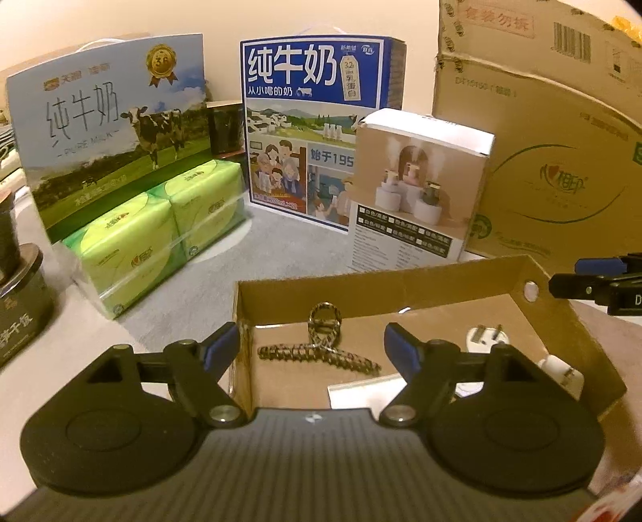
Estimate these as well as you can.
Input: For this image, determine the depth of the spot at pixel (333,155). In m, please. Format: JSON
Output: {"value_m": 0.390}
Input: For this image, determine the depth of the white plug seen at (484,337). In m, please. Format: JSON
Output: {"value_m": 0.254}
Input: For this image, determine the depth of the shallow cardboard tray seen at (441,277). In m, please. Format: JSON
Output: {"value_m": 0.290}
